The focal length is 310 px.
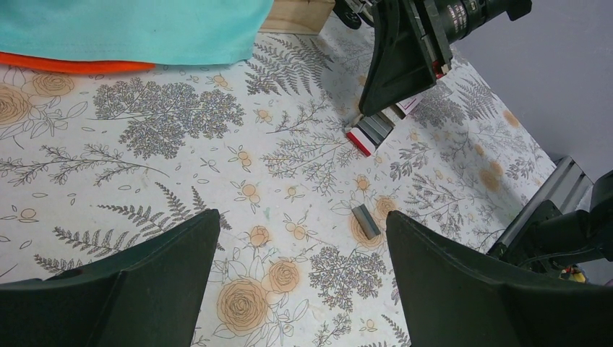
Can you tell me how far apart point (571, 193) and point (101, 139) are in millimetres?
721

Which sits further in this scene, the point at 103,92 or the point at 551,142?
the point at 551,142

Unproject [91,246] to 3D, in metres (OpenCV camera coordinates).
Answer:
(-0.150, 0.048, 0.212)

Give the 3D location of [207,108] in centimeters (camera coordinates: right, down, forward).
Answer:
(-10.0, -6.8, 30.8)

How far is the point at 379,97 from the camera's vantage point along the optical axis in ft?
1.145

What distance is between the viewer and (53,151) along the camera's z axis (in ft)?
0.753

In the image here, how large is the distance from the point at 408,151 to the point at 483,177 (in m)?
0.141

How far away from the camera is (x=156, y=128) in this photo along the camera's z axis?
0.274 m

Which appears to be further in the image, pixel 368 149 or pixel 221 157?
pixel 368 149

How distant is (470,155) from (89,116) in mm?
482

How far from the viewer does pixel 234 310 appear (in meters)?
0.233

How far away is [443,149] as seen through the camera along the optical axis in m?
0.451

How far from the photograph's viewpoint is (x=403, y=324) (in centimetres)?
28.9

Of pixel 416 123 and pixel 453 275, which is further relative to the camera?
pixel 416 123

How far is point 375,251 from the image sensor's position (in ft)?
1.031

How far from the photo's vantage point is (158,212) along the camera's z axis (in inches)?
9.52

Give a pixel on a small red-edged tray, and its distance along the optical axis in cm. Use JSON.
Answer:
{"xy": [361, 139], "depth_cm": 36.6}

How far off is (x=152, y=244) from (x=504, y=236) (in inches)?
17.92
